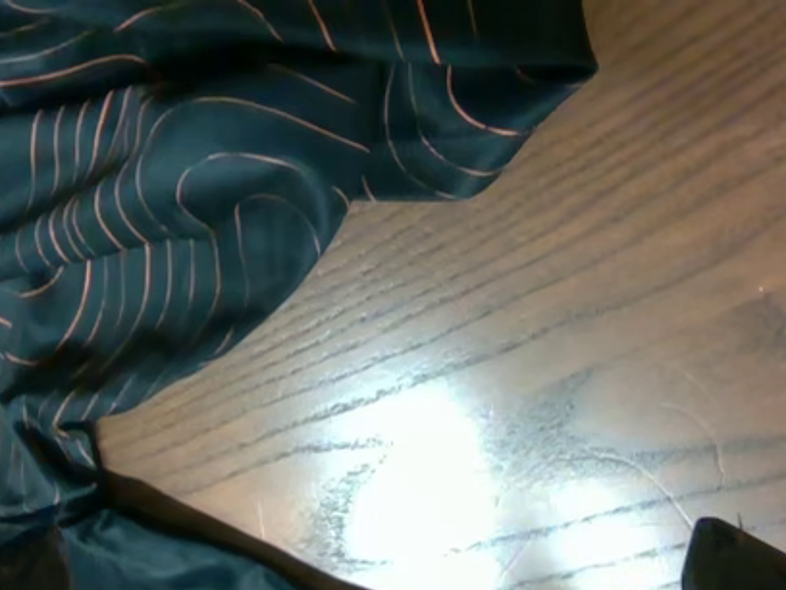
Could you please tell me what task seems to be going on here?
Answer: It looks like some cloth handling may be under way, such as picking up or folding the fabric, though the exact task isn't clear from this photo.
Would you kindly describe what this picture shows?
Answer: A crumpled dark teal fabric with thin pinkish-orange and pale stripes and a dark brown strip near the bottom lies on a shiny wood-grain surface with bright reflections, and a dark object pokes in at the lower right corner.
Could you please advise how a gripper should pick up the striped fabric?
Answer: Pinch a raised fold or a loose edge gently and lift slowly so the fabric doesn't snag.
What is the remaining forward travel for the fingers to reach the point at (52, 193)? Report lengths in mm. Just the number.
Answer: 141
